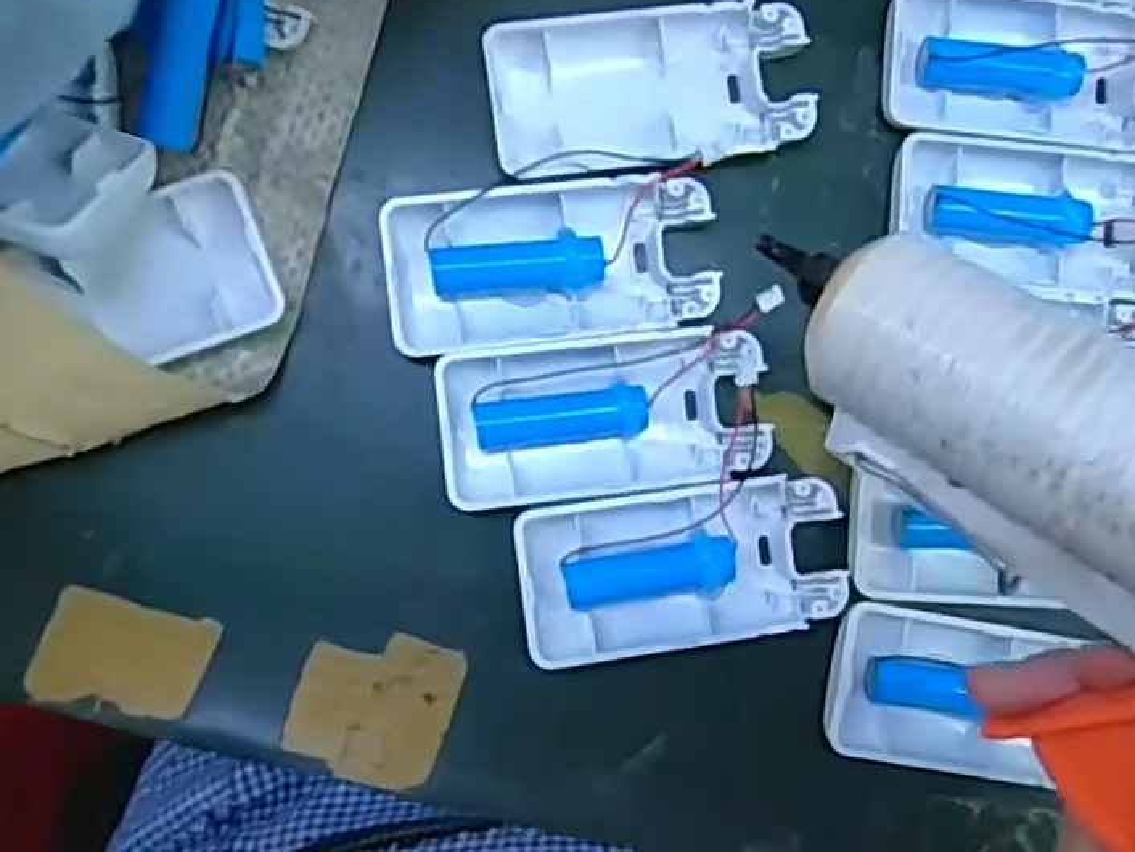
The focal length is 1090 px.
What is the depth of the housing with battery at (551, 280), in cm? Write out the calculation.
Opposite edges: (382, 255), (715, 217)
Physical size ≈ 9.8 cm
Size in pixels = √((715 - 382)² + (255 - 217)²) = 335 px
Distance = focal length × physical size / size in pixels = 1090 × 9.8 / 335 = 31.9 cm
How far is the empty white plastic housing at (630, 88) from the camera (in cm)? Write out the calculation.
Opposite edges: (493, 126), (817, 95)
Physical size ≈ 9.7 cm
Size in pixels = √((817 - 493)² + (126 - 95)²) = 325 px
Distance = focal length × physical size / size in pixels = 1090 × 9.7 / 325 = 32.5 cm
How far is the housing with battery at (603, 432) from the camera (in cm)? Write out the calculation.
Opposite edges: (436, 409), (764, 371)
Physical size ≈ 9.7 cm
Size in pixels = √((764 - 436)² + (409 - 371)²) = 330 px
Distance = focal length × physical size / size in pixels = 1090 × 9.7 / 330 = 32.0 cm
